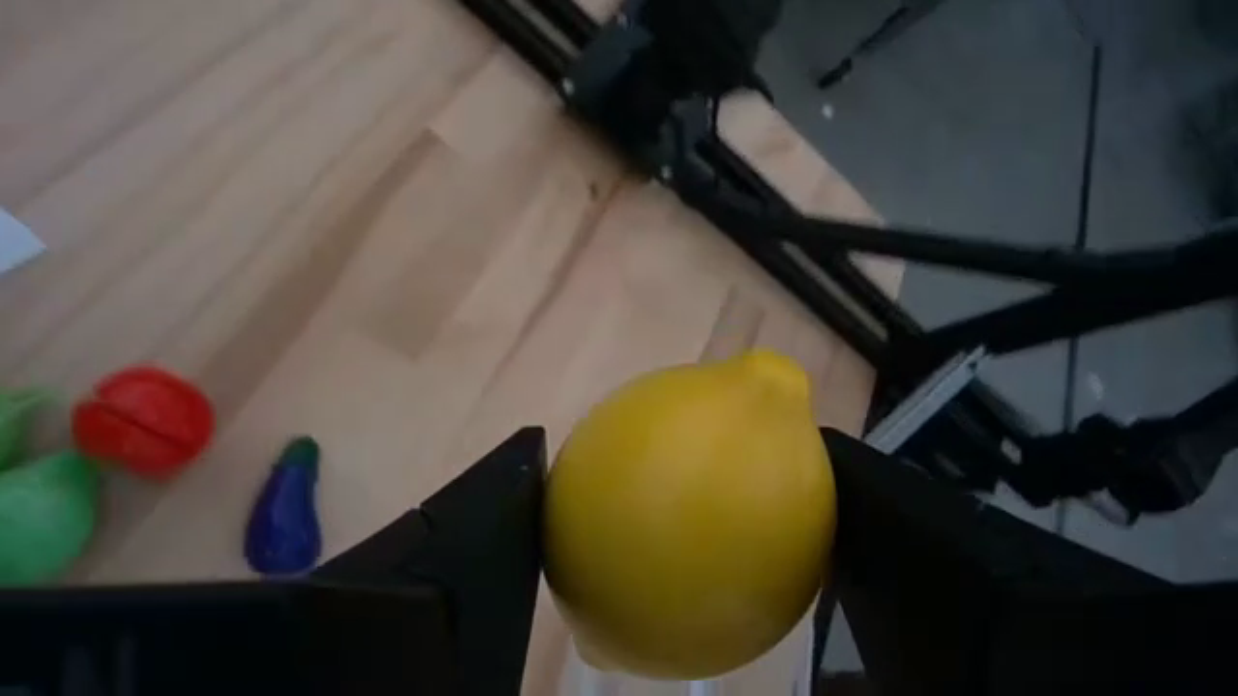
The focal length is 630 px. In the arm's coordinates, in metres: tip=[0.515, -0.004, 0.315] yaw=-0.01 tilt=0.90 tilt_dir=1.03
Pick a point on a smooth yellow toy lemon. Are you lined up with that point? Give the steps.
Smooth yellow toy lemon: at (691, 521)
Where the gripper would land if lowered vertically: (681, 463)
Gap right in the image ≈ -0.014 m
Gap up in the image ≈ -0.013 m
Image right, in the arm's axes = (cos(yaw), sin(yaw)) = (cos(-0.01), sin(-0.01)) = (1.000, -0.010)
Image up, in the arm's axes = (-sin(yaw), cos(yaw)) = (0.010, 1.000)
Move = gap right * image right + gap up * image up = -0.014 * (1.000, -0.010) + (-0.013) * (0.010, 1.000) = (-0.014, -0.013) m
Target = tip + move = (0.515, -0.004) + (-0.014, -0.013) = (0.501, -0.017) m
Distance to move = sqrt((-0.014)^2 + (-0.013)^2) = 0.019 m
Lined up (within 0.02 m)? 0.019 < 0.02, so yes
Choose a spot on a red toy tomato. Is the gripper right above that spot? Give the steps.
Red toy tomato: at (146, 420)
Where the gripper would land if lowered vertically: (681, 463)
Gap right in the image ≈ -0.107 m
Gap up in the image ≈ 0.057 m
Image right, in the arm's axes = (cos(yaw), sin(yaw)) = (cos(-0.01), sin(-0.01)) = (1.000, -0.010)
Image up, in the arm's axes = (-sin(yaw), cos(yaw)) = (0.010, 1.000)
Move = gap right * image right + gap up * image up = -0.107 * (1.000, -0.010) + 0.057 * (0.010, 1.000) = (-0.106, 0.058) m
Target = tip + move = (0.515, -0.004) + (-0.106, 0.058) = (0.409, 0.054) m
Distance to move = sqrt((-0.106)^2 + 0.058^2) = 0.121 m
Lined up (within 0.02 m)? 0.121 >= 0.02, so no
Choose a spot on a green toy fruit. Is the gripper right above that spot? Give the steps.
Green toy fruit: at (43, 517)
Where the gripper would land if lowered vertically: (681, 463)
Gap right in the image ≈ -0.133 m
Gap up in the image ≈ 0.013 m (measured in the arm's xy plane; from this camera angle, the point appears below the landing spot)
Image right, in the arm's axes = (cos(yaw), sin(yaw)) = (cos(-0.01), sin(-0.01)) = (1.000, -0.010)
Image up, in the arm's axes = (-sin(yaw), cos(yaw)) = (0.010, 1.000)
Move = gap right * image right + gap up * image up = -0.133 * (1.000, -0.010) + 0.013 * (0.010, 1.000) = (-0.133, 0.014) m
Target = tip + move = (0.515, -0.004) + (-0.133, 0.014) = (0.382, 0.010) m
Distance to move = sqrt((-0.133)^2 + 0.014^2) = 0.134 m
Lined up (within 0.02 m)? 0.134 >= 0.02, so no
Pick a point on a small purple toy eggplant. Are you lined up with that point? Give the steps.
Small purple toy eggplant: at (283, 536)
Where the gripper would land if lowered vertically: (681, 463)
Gap right in the image ≈ -0.040 m
Gap up in the image ≈ 0.012 m (measured in the arm's xy plane; from this camera angle, the point appears below the landing spot)
Image right, in the arm's axes = (cos(yaw), sin(yaw)) = (cos(-0.01), sin(-0.01)) = (1.000, -0.010)
Image up, in the arm's axes = (-sin(yaw), cos(yaw)) = (0.010, 1.000)
Move = gap right * image right + gap up * image up = -0.040 * (1.000, -0.010) + 0.012 * (0.010, 1.000) = (-0.040, 0.012) m
Target = tip + move = (0.515, -0.004) + (-0.040, 0.012) = (0.475, 0.008) m
Distance to move = sqrt((-0.040)^2 + 0.012^2) = 0.042 m
Lined up (within 0.02 m)? 0.042 >= 0.02, so no
